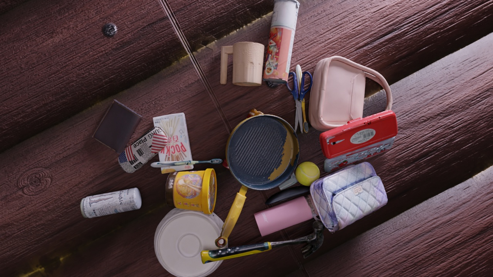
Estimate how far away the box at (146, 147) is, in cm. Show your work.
Edge pixels: (120, 167), (165, 133)
Real size ≈ 14.8 cm
Size in the image = √((165 − 120)² + (167 − 133)²) = 56 px
Focal length ≈ 350 px
Distance from the camera = focal length × real size / size in the image = 350 × 14.8 / 56 = 92.5 cm
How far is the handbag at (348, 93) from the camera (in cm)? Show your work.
Edge pixels: (309, 94), (391, 94)
Real size ≈ 22.3 cm
Size in the image = 391 − 309 = 82 px
Distance from the camera = focal length × real size / size in the image = 350 × 22.3 / 82 = 95.2 cm
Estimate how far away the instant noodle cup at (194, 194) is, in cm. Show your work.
Edge pixels: (165, 191), (217, 191)
Real size ≈ 13.5 cm
Size in the image = 217 − 165 = 52 px
Distance from the camera = focal length × real size / size in the image = 350 × 13.5 / 52 = 90.9 cm
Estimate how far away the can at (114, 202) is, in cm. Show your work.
Edge pixels: (80, 208), (141, 197)
Real size ≈ 16.6 cm
Size in the image = √((141 − 80)² + (208 − 197)²) = 62 px
Distance from the camera = focal length × real size / size in the image = 350 × 16.6 / 62 = 93.7 cm
